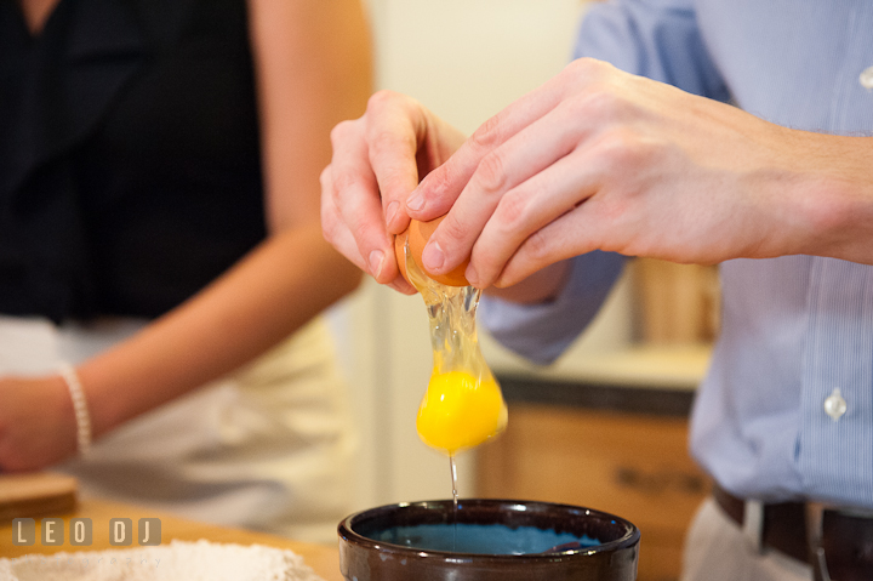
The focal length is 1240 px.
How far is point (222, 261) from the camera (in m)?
0.901
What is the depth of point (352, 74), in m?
0.867
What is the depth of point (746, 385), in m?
0.706
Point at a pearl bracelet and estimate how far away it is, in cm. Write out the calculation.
Pixel: (78, 408)
Edges: (67, 364), (87, 451)
Size in the image = sqrt((87 - 67)**2 + (451 - 364)**2) = 89 px
Actual size ~ 5.8 cm
Depth = focal length * actual size / size in the image = 1240 * 5.8 / 89 = 80.8 cm
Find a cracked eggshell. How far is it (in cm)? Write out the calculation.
Pixel: (417, 249)
Edges: (404, 231), (468, 285)
Size in the image = sqrt((468 - 404)**2 + (285 - 231)**2) = 84 px
Actual size ~ 3.8 cm
Depth = focal length * actual size / size in the image = 1240 * 3.8 / 84 = 56.1 cm
